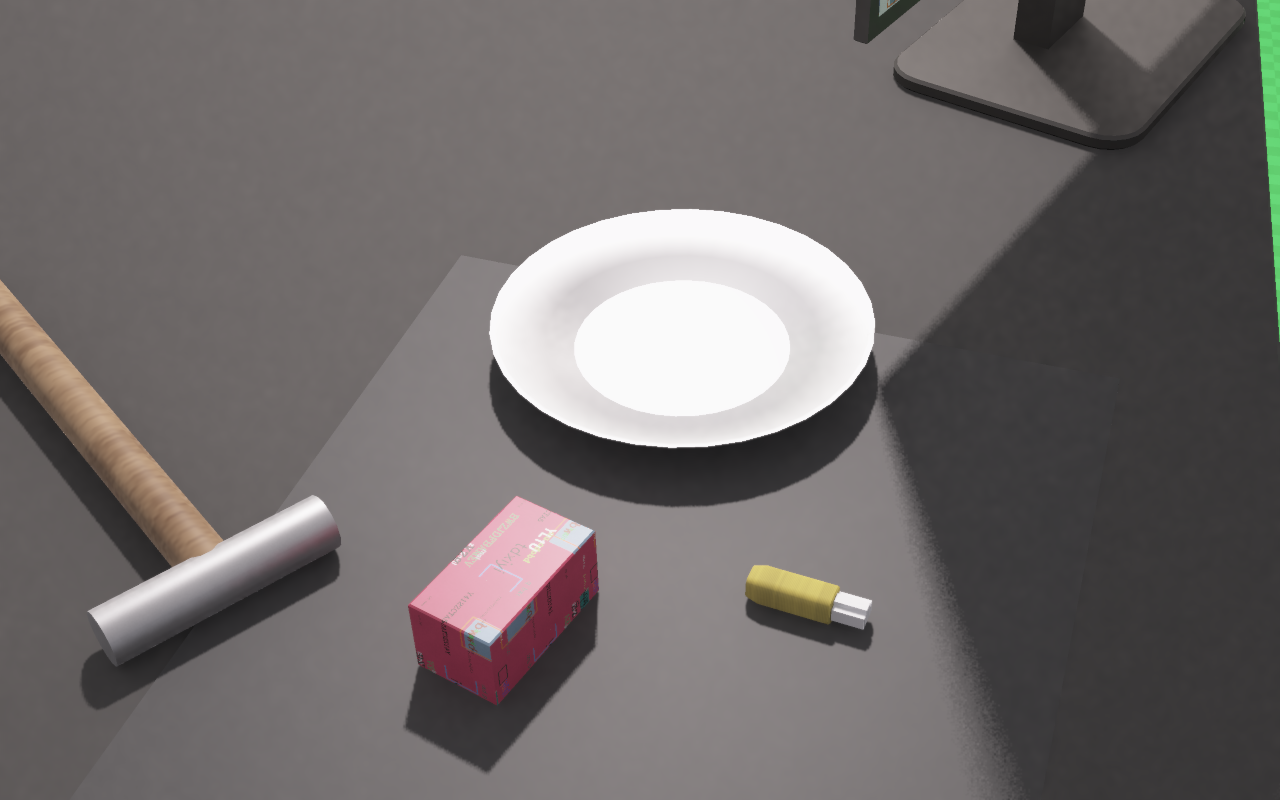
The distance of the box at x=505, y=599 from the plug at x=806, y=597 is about 13.1 centimetres.
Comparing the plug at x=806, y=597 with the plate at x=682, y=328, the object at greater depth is the plate.
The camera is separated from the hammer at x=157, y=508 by 73.7 centimetres.
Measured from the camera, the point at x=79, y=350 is 86.6 centimetres away.
